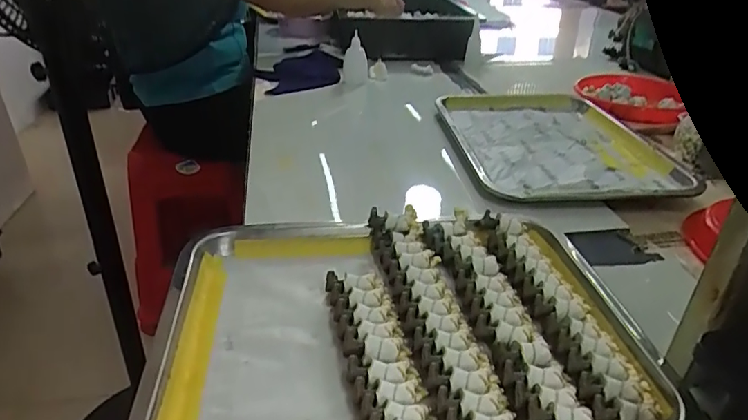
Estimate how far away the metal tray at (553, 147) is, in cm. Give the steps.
Edge pixels: (436, 100), (704, 189)
Real size ~ 39.2 cm
Size in the image = sqrt((704 - 436)**2 + (189 - 100)**2) = 282 px
Focal length ~ 510 px
Depth = focal length * real size / size in the image = 510 * 39.2 / 282 = 70.9 cm
